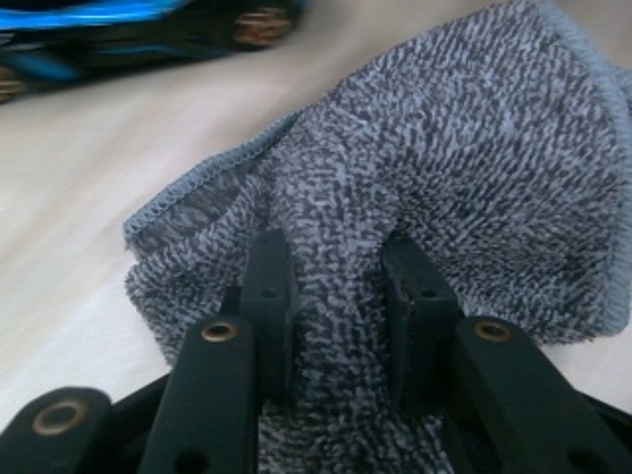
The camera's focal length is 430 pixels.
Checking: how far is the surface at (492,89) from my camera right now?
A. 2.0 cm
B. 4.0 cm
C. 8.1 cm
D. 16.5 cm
C. 8.1 cm
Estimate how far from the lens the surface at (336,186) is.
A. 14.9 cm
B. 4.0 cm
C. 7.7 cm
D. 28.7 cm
C. 7.7 cm
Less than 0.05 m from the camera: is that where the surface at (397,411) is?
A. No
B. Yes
A. No
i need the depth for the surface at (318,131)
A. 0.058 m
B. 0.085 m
B. 0.085 m
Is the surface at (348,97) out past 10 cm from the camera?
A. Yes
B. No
B. No
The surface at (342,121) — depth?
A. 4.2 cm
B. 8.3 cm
B. 8.3 cm
